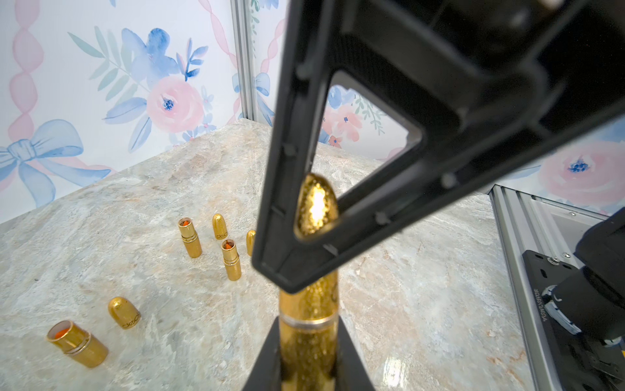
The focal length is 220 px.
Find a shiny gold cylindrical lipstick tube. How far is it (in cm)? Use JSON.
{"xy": [185, 224], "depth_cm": 29.1}
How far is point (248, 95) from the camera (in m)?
0.692
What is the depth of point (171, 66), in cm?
50.7
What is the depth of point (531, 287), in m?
0.306
